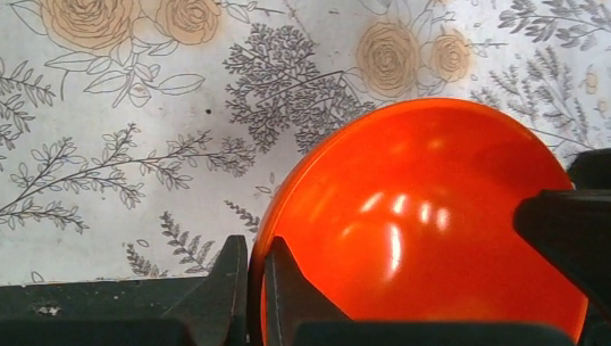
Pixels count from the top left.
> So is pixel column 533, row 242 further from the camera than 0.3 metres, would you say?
no
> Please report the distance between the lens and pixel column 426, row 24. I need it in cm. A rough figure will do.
27 centimetres
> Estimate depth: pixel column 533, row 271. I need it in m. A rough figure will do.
0.17 metres
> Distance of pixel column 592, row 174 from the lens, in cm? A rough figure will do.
18 centimetres
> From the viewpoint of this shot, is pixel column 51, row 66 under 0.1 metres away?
no
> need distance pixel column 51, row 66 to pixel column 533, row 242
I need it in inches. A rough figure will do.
7 inches
